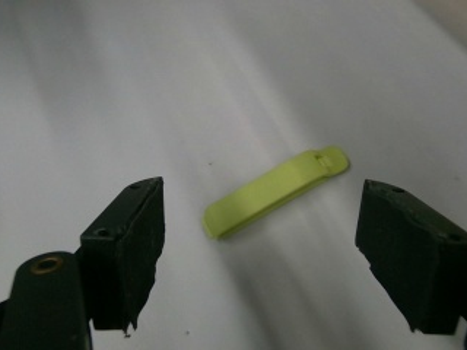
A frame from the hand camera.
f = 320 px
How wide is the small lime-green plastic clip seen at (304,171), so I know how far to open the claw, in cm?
1.4 centimeters
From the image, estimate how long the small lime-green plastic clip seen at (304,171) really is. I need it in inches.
2.7 inches
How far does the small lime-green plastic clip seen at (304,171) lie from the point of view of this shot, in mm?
132 millimeters
